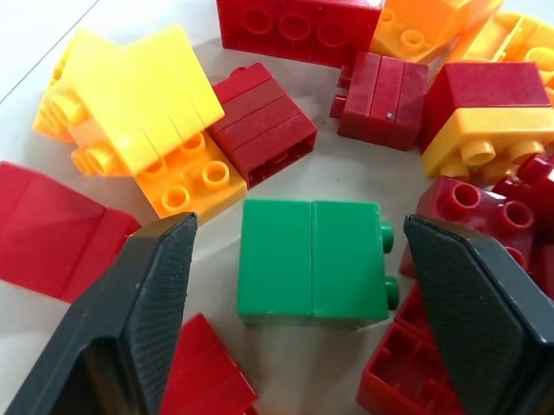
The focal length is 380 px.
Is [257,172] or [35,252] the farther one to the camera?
[257,172]

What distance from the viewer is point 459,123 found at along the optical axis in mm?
118

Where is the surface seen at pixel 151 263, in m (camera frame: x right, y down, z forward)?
(-0.023, 0.010, 0.070)

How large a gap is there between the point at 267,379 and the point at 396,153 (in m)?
0.091

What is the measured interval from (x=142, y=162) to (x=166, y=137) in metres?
0.011

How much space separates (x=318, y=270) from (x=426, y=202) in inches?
1.95

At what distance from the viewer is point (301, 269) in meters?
0.098

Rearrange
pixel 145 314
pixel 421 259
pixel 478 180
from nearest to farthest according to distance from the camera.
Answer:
1. pixel 145 314
2. pixel 421 259
3. pixel 478 180

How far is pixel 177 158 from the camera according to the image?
12.8 cm

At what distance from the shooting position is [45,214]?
0.350 feet

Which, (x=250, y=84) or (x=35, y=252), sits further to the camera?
(x=250, y=84)

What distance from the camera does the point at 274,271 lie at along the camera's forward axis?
0.098 metres

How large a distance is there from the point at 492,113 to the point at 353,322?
0.079 m

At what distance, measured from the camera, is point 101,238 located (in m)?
0.109

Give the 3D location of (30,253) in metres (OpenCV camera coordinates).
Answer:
(-0.068, 0.013, 0.103)

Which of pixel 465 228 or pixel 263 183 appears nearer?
pixel 465 228

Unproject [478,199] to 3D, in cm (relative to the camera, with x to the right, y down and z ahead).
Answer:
(6.0, -0.2, 11.2)

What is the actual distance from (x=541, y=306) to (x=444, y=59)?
0.426 ft

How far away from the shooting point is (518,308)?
2.45 inches

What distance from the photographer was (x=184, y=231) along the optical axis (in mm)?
91

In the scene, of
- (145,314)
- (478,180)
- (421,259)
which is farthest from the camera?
(478,180)

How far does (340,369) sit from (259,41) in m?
0.130

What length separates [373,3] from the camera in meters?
0.134
